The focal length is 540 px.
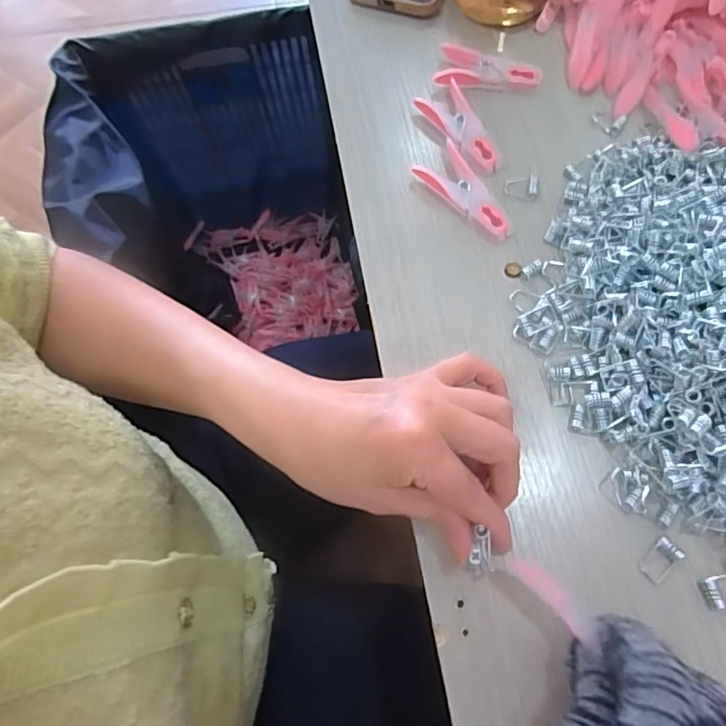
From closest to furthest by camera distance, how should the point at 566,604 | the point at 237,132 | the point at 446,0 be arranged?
the point at 566,604
the point at 446,0
the point at 237,132

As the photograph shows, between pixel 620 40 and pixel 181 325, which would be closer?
pixel 181 325

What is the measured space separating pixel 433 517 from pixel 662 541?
12.3 cm

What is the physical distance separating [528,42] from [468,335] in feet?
0.836

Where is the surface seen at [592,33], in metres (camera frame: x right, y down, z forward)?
(0.171, -0.245, 0.383)

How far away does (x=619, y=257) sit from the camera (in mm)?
315

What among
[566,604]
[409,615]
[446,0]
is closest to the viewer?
[566,604]

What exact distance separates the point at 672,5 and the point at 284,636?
60.9 centimetres

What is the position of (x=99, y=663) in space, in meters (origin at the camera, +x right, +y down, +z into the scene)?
(-0.102, 0.118, 0.227)

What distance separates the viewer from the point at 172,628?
0.273 meters

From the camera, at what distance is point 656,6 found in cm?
37.2

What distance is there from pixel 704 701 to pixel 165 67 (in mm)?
1172

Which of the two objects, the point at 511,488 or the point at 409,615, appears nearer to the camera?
the point at 511,488

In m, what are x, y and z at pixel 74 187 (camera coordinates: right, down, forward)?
(-0.413, -0.255, 0.834)

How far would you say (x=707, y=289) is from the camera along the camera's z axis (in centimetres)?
28.8

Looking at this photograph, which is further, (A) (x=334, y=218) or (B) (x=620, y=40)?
(A) (x=334, y=218)

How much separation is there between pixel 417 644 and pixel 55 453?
1.278ft

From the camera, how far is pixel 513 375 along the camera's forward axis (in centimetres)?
31.7

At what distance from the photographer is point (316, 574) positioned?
1.756 ft

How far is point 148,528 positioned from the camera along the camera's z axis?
27.4 centimetres

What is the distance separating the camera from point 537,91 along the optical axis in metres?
0.387

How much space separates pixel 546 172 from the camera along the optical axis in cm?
36.1

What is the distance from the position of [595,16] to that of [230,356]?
1.173ft
